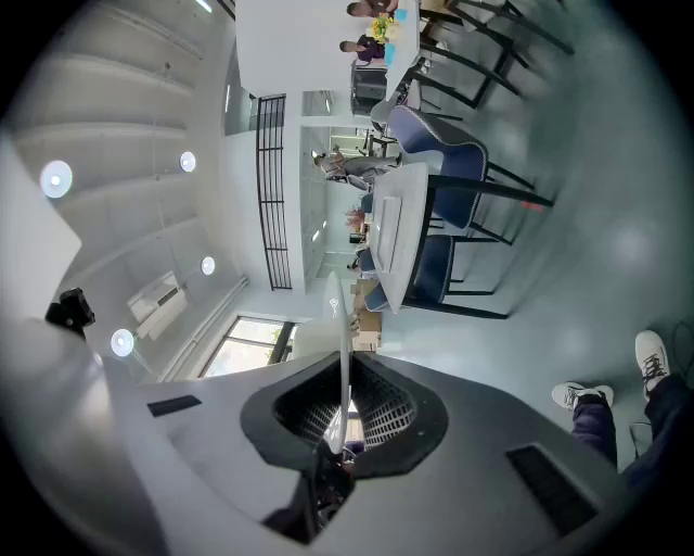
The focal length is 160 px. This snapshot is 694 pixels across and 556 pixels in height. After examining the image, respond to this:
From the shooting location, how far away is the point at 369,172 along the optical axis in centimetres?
259.5

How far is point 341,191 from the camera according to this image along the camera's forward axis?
6427 mm

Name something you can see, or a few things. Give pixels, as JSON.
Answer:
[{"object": "plate", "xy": [343, 325]}]

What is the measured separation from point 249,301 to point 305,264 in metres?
2.37

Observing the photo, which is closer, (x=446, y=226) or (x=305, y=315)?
(x=446, y=226)

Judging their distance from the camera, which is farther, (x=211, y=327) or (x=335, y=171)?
(x=211, y=327)

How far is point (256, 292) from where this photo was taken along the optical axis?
5527 millimetres

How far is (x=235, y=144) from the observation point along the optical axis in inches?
133.89

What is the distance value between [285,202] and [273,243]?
1421mm

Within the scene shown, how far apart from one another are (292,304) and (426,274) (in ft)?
16.50

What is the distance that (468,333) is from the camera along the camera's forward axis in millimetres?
1114

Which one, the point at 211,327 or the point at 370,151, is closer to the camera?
the point at 370,151

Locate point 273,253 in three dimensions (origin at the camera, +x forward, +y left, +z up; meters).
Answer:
(5.170, 2.562, 0.652)

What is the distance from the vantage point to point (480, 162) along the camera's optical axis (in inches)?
19.70

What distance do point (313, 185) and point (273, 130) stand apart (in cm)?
214.1

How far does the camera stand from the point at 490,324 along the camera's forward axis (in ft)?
2.94

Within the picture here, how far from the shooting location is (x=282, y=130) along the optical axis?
3372 mm

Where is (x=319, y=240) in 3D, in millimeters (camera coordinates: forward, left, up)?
(6821, 1321, 1383)
